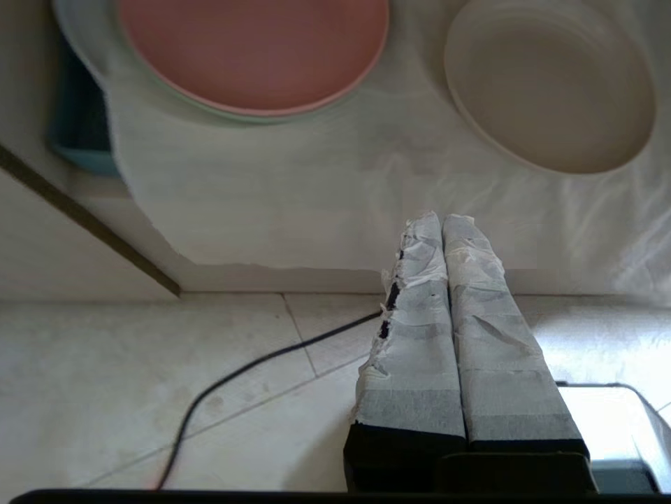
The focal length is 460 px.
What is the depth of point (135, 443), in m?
0.69
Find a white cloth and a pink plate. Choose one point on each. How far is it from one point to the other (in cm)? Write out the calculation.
White cloth: pixel (292, 194), depth: about 37.9 cm
Pink plate: pixel (264, 57), depth: about 35.4 cm
Difference in the image plane: about 10.6 cm
Depth difference = 37.9 - 35.4 = 2.5 cm
Straight-line distance = sqrt(difference in the image plane^2 + depth difference^2) = sqrt(10.6^2 + 2.5^2) = 10.9 cm
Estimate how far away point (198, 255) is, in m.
0.45
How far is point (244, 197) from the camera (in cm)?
37.3
